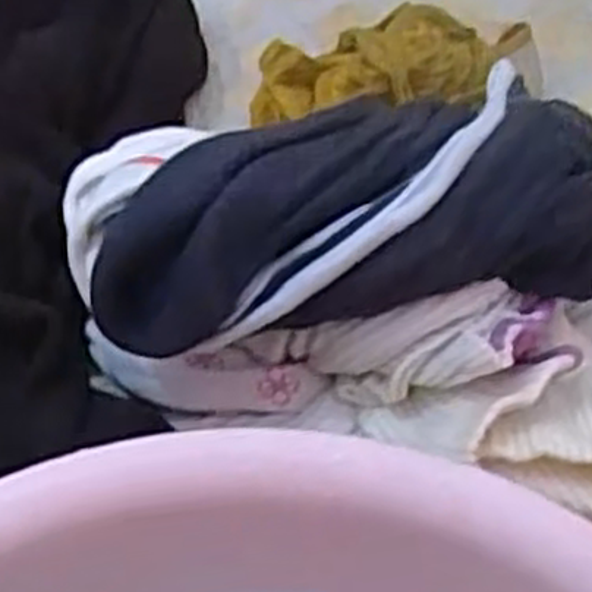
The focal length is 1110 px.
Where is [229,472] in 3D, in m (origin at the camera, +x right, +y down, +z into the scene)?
(-0.024, 0.062, 0.391)

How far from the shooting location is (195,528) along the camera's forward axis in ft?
1.309

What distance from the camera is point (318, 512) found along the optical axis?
392mm

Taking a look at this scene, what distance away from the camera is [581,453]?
45.6 cm

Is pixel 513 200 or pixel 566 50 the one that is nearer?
pixel 513 200

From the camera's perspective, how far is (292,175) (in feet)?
1.420

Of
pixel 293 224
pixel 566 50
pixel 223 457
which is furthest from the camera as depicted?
pixel 566 50

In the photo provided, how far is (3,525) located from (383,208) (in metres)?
0.181

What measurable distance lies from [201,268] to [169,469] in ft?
0.291

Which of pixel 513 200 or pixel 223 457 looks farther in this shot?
pixel 513 200

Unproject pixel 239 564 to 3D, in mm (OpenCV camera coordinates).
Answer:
(-21, 101, 413)

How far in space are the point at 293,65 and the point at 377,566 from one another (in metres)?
0.283

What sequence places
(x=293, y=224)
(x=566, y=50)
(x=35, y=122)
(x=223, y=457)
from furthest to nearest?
(x=566, y=50), (x=35, y=122), (x=293, y=224), (x=223, y=457)

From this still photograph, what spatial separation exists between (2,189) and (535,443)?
0.275 metres

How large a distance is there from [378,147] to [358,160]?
0.011 metres

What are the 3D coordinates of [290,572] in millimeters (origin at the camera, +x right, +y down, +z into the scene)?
(-2, 104, 413)

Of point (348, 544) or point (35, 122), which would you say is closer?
point (348, 544)

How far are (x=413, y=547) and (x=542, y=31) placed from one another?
0.421 metres

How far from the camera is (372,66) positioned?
0.577m

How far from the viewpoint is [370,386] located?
0.494m

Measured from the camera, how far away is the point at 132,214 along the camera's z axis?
0.440 metres

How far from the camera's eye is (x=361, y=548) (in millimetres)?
400

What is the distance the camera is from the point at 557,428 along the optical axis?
468 mm
